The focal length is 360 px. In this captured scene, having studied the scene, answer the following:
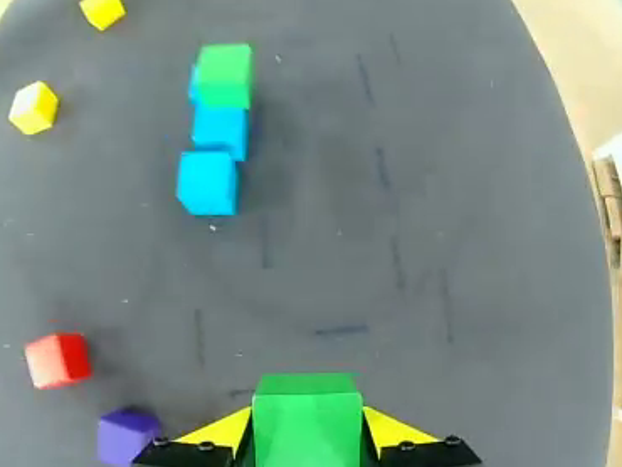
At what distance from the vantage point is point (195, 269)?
0.713 feet

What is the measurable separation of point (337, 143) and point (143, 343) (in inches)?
7.37

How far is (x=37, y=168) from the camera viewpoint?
23.1 cm

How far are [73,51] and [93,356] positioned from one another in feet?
0.97

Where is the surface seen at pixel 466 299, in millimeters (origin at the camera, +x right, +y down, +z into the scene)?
(105, 43, 222)

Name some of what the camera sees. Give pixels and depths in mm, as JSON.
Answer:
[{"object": "green cube", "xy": [306, 430], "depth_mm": 85}]

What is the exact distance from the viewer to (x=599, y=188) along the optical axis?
1104mm

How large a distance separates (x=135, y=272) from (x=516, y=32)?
1.423 ft

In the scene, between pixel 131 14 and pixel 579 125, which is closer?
pixel 131 14

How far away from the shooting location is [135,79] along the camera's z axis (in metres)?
0.26

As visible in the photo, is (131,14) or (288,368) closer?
(288,368)

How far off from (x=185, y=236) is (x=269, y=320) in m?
0.08

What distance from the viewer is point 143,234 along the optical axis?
0.22 m

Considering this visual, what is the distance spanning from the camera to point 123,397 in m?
0.19

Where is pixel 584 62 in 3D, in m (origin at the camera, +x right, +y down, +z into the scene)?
(1.404, -0.977, 1.303)

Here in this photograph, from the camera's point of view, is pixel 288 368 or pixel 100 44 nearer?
pixel 288 368

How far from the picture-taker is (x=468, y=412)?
0.662ft

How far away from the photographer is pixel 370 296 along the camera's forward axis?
0.22 m
